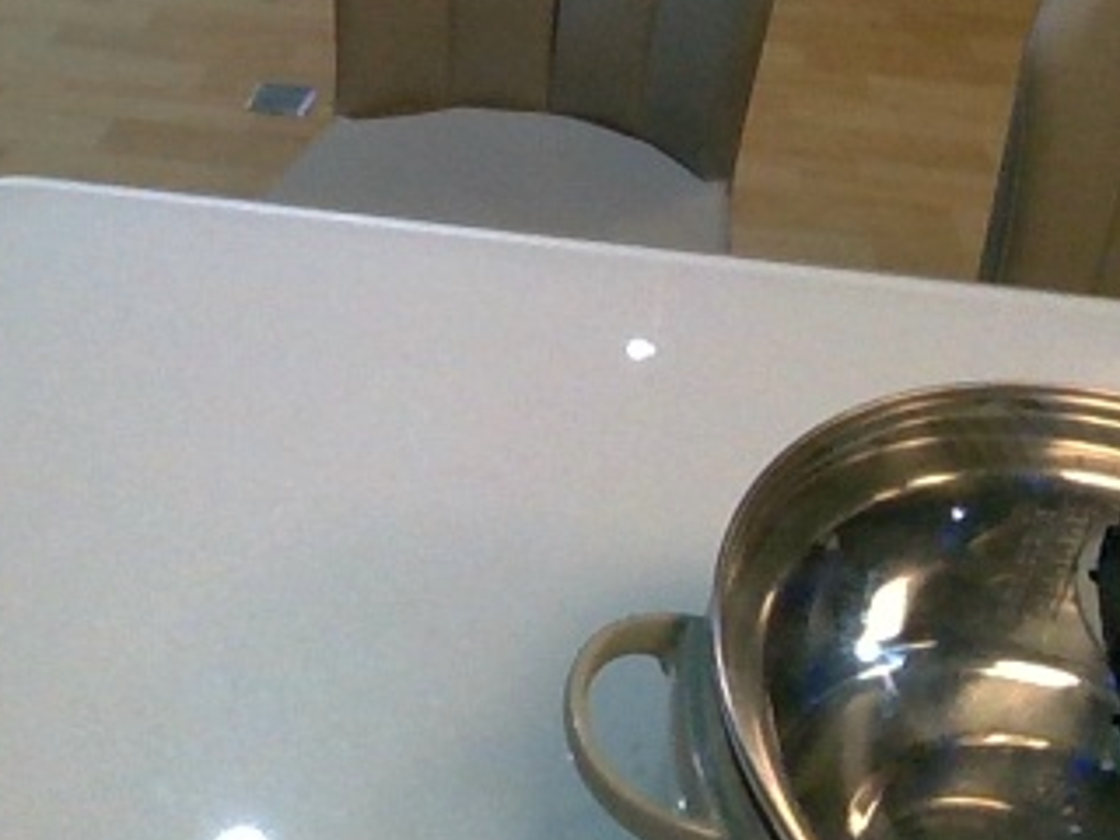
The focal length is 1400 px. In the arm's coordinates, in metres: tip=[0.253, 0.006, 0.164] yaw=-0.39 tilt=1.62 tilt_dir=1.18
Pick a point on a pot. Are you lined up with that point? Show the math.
Pot: at (677, 747)
Going straight down, the gripper lands: below the picture
Gap right in the picture: about 0.073 m
Gap up in the picture: about 0.182 m
Picture right, in the arm's axes = (cos(yaw), sin(yaw)) = (cos(-0.39), sin(-0.39)) = (0.925, -0.380)
Picture up, in the arm's axes = (-sin(yaw), cos(yaw)) = (0.380, 0.925)
Move = gap right * picture right + gap up * picture up = 0.073 * (0.925, -0.380) + 0.182 * (0.380, 0.925) = (0.137, 0.141) m
New position = tip + move = (0.253, 0.006) + (0.137, 0.141) = (0.390, 0.147) m
Distance to move = sqrt(0.137^2 + 0.141^2) = 0.197 m
Lined up (within 0.02 m)? 0.197 >= 0.02, so no
